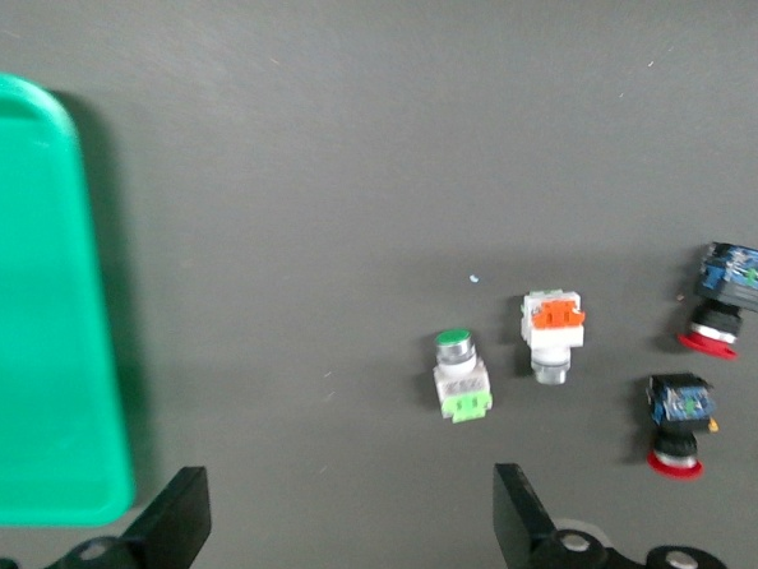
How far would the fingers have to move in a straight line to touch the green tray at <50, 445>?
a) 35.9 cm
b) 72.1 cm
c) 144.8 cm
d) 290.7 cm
a
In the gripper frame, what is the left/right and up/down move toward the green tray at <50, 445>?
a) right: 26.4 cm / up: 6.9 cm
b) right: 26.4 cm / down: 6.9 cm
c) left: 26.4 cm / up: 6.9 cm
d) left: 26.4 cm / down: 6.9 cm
d
